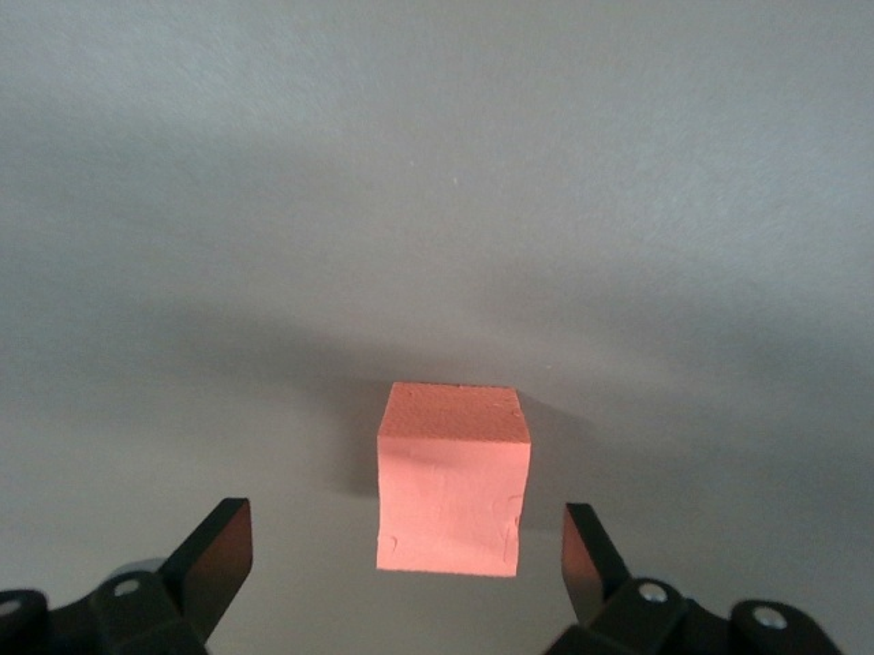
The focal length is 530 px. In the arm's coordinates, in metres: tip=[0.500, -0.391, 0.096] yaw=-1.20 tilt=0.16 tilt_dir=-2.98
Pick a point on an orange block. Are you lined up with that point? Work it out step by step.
Orange block: pixel (451, 478)
Spot straight below the gripper: (418, 464)
Offset right in the image: about 0.013 m
Offset up in the image: about -0.006 m
Image right, in the arm's axes = (cos(yaw), sin(yaw)) = (cos(-1.20), sin(-1.20)) = (0.362, -0.932)
Image up, in the arm's axes = (-sin(yaw), cos(yaw)) = (0.932, 0.362)
Move = offset right * image right + offset up * image up = 0.013 * (0.362, -0.932) + (-0.006) * (0.932, 0.362) = (-0.001, -0.014) m
Goal = tip + move = (0.500, -0.391) + (-0.001, -0.014) = (0.499, -0.405) m
Distance to move = sqrt((-0.001)^2 + (-0.014)^2) = 0.014 m
Lined up (within 0.02 m)? 0.014 < 0.02, so yes
